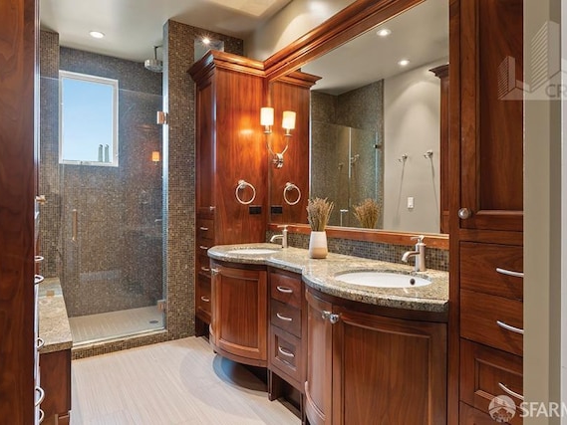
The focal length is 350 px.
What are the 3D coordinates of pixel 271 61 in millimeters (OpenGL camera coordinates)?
(-104, 1307, -3042)

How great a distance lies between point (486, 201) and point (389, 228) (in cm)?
95

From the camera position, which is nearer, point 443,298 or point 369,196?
point 443,298

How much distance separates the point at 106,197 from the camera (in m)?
3.78

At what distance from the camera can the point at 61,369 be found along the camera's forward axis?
1.71m

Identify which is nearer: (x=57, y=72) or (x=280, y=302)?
(x=280, y=302)

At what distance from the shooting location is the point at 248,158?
10.4 ft

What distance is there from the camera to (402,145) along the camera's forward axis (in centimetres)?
204

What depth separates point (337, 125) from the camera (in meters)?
2.53

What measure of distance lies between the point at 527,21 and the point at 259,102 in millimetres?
2866

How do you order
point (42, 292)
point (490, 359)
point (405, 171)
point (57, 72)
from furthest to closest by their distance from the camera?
1. point (57, 72)
2. point (42, 292)
3. point (405, 171)
4. point (490, 359)

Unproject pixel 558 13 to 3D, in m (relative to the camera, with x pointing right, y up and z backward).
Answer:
(0.34, 0.25, -0.44)

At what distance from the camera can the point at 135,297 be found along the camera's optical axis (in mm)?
3905

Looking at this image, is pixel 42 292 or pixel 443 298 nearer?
pixel 443 298

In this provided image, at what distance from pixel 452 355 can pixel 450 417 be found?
0.69ft

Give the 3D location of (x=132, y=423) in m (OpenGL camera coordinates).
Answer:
(-0.85, -1.19, -1.98)

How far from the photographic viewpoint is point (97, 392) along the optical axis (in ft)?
7.63

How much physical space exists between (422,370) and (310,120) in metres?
2.01

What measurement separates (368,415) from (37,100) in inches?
62.5

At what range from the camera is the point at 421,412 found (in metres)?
1.27

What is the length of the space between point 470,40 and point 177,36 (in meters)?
2.83

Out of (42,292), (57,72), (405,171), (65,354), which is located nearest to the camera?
(65,354)

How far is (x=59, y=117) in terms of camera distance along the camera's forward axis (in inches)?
139
